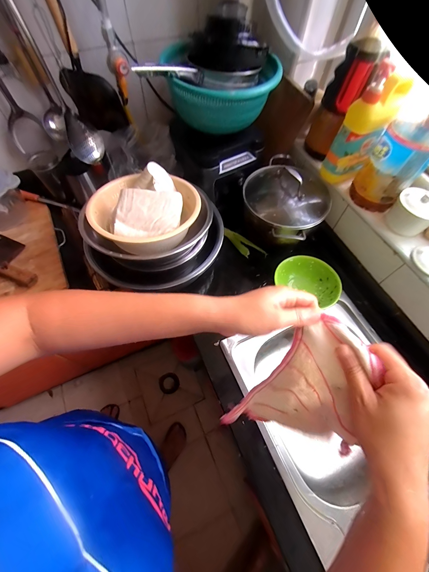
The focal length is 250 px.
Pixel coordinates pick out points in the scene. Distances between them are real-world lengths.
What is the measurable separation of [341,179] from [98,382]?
139.9cm

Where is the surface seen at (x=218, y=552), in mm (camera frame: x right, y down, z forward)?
(17, 1066, 989)

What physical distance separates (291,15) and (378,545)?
1028 mm

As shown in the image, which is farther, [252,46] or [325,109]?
[325,109]

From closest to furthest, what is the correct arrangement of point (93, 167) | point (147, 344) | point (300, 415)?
point (300, 415), point (93, 167), point (147, 344)

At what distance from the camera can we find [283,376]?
334mm

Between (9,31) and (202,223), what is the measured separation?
2.026 ft

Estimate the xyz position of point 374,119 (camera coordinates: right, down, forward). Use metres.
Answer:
(0.330, -0.344, 0.511)

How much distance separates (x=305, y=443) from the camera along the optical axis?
0.869 metres

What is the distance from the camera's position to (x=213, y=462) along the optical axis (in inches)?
45.62

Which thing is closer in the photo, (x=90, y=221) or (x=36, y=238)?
(x=90, y=221)

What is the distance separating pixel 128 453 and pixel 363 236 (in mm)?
706

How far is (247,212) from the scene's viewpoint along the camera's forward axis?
0.692m

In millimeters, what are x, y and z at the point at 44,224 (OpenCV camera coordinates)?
(-542, -197, 789)

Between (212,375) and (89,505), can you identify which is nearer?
(89,505)

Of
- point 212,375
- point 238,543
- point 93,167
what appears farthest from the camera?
point 238,543

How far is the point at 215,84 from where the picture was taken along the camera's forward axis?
0.588 m

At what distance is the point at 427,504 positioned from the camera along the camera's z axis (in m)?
0.193

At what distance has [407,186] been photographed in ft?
1.851

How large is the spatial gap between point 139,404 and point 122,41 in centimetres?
140.9

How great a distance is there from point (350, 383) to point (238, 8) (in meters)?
0.772

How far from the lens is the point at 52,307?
0.261 m

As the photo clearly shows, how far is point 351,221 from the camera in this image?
66.5 centimetres
